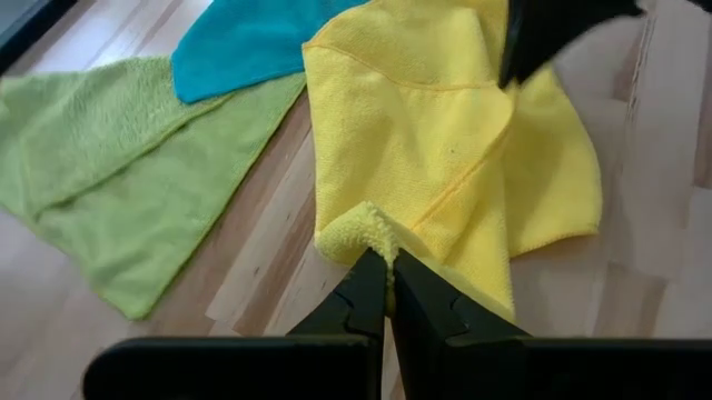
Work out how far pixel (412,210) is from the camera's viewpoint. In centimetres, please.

22 cm

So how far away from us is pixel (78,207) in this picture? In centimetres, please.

28 cm

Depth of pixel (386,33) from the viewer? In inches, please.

11 in

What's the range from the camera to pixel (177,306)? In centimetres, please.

23 cm

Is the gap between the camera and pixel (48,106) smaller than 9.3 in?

no

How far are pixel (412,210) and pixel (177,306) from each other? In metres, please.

0.16 m

